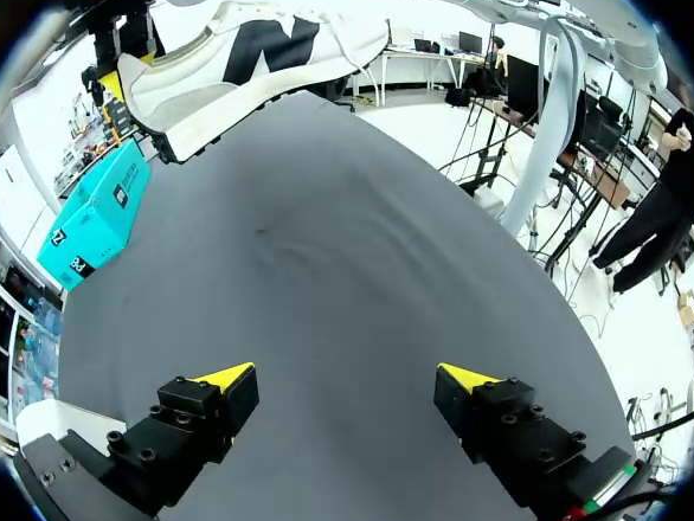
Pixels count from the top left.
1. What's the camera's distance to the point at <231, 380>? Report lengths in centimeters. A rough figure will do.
9
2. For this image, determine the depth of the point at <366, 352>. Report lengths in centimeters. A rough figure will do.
26
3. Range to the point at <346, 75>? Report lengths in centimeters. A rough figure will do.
19
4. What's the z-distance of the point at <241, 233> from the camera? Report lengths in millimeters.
387
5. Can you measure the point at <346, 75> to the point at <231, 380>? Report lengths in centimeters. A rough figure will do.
26
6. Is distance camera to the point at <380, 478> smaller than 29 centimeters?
Yes.
